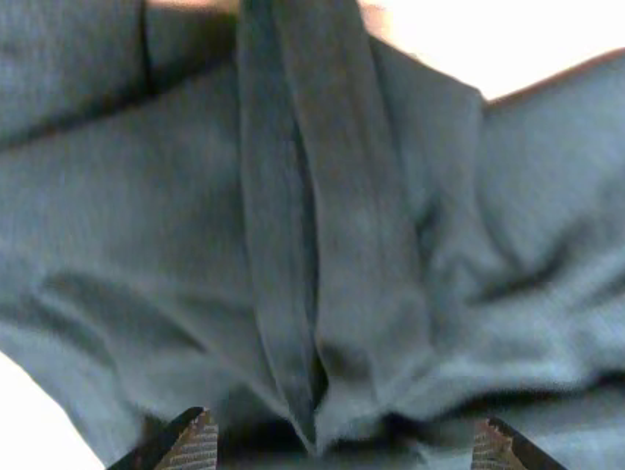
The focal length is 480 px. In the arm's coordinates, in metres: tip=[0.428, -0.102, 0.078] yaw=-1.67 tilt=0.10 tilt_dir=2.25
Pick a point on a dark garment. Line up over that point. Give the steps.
Dark garment: pixel (239, 222)
Spot straight below the gripper: (361, 269)
Error right in the picture ≈ -0.044 m
Error up in the picture ≈ 0.006 m
Picture right, in the arm's axes = (cos(yaw), sin(yaw)) = (cos(-1.67), sin(-1.67)) = (-0.099, -0.995)
Picture up, in the arm's axes = (-sin(yaw), cos(yaw)) = (0.995, -0.099)
Move = error right × picture right + error up × picture up = -0.044 × (-0.099, -0.995) + 0.006 × (0.995, -0.099) = (0.010, 0.043) m
Goal = tip + move = (0.428, -0.102) + (0.010, 0.043) = (0.438, -0.059) m
Length of the move = √(0.010² + 0.043²) = 0.044 m
Lined up already (within 0.02 m)? 0.044 ≥ 0.02, so no
